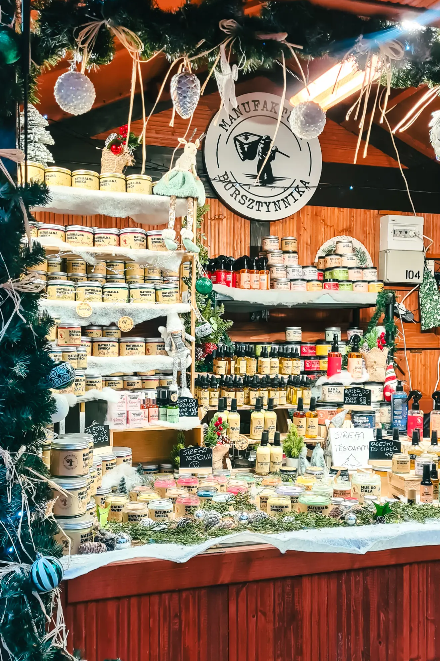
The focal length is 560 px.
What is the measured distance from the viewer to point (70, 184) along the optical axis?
3329 millimetres

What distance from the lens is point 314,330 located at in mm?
5078

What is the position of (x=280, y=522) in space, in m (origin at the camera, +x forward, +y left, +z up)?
(2.10, -0.23, -0.72)

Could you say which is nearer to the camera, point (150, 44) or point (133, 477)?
point (150, 44)

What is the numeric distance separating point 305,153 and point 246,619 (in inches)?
160

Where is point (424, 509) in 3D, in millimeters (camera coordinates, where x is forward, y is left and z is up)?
(2292, -838, -733)

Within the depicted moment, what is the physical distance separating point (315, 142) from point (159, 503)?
3888 mm

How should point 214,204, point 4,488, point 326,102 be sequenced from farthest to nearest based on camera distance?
point 214,204 → point 326,102 → point 4,488

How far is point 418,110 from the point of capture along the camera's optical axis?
16.7ft

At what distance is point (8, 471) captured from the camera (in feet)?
4.39

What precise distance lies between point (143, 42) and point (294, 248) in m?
3.07

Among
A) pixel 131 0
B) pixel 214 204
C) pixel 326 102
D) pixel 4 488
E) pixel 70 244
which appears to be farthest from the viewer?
pixel 214 204

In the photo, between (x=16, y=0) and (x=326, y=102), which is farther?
(x=326, y=102)

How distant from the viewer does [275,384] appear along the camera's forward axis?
164 inches

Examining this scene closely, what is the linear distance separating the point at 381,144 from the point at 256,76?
1.39 m

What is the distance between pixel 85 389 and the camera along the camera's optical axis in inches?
114

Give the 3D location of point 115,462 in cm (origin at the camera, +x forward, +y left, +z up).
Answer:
(243, 45, -57)

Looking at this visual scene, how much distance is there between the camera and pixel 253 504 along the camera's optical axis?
2.30 metres

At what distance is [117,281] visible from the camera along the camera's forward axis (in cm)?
335

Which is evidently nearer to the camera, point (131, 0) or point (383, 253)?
point (131, 0)

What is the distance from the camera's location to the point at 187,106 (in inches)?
76.8

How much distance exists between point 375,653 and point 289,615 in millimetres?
372

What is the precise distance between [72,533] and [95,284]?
5.66 ft
